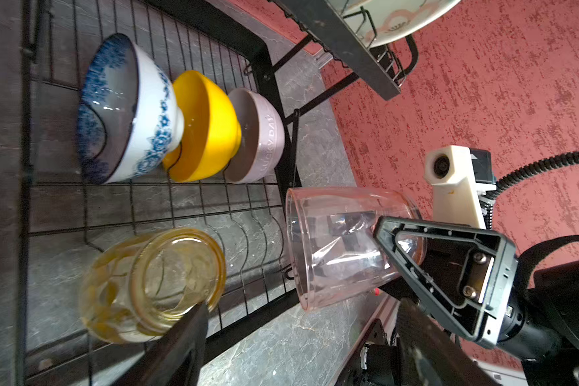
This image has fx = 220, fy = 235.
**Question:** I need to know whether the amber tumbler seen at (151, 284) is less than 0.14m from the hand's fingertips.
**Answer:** Yes.

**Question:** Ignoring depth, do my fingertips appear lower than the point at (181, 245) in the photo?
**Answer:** Yes.

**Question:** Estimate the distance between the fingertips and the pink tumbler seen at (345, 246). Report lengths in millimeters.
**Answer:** 55mm.

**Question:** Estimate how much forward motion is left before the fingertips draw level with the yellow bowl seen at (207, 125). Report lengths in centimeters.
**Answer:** 14.9cm.

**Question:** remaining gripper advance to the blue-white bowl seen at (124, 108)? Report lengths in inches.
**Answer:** 7.2in.

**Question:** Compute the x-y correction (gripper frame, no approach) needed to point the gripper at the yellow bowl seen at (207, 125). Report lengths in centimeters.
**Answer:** Left 8.5cm / up 4.1cm.

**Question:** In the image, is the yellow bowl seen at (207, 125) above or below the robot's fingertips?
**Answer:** Above.

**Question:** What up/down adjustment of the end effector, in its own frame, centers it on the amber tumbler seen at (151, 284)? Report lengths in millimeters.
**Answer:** Down 24mm.

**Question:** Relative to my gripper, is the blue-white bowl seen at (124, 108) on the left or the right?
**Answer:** Left.

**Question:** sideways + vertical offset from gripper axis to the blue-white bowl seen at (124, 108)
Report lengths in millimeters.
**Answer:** Left 183mm / up 50mm.

